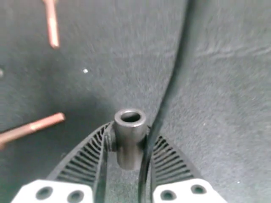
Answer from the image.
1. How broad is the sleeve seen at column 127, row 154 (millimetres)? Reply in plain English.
roughly 18mm
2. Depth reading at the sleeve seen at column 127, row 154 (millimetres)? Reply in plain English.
Maybe 116mm.
